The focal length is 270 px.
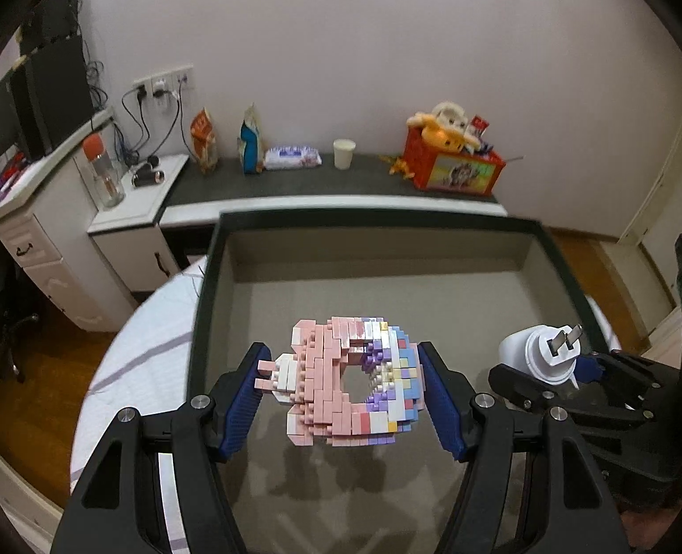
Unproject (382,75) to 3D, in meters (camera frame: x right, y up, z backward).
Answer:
(0.145, 0.701, -0.751)

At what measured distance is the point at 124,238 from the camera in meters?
0.655

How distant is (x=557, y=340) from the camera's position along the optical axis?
114 mm

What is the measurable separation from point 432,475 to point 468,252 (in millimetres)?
185

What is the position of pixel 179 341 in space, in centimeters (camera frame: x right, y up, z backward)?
(-11.7, -4.7, -17.0)

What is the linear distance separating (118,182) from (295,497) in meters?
1.000

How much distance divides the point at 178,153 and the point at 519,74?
142.4 centimetres

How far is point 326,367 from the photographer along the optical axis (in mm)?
95

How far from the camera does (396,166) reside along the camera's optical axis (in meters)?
0.935

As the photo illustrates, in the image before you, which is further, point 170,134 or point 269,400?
point 170,134

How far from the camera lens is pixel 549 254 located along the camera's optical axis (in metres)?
0.203

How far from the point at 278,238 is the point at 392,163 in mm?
905

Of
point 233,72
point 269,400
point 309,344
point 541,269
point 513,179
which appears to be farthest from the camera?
point 513,179

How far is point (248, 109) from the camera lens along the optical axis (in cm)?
69.5

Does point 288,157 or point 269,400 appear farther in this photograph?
point 288,157

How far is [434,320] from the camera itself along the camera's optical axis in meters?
0.201

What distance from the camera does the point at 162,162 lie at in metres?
0.804

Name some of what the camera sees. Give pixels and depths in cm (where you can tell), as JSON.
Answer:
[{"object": "dark-rimmed tray", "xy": [563, 268], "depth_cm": 18.5}, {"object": "white plug", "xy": [545, 355], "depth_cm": 11.8}, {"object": "pink-n-purple brick ring", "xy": [353, 378]}]
